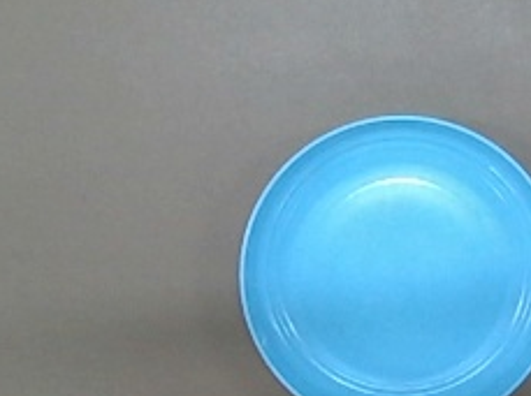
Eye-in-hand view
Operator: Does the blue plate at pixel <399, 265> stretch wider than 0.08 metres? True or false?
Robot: true
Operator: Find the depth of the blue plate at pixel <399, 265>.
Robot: 57 centimetres
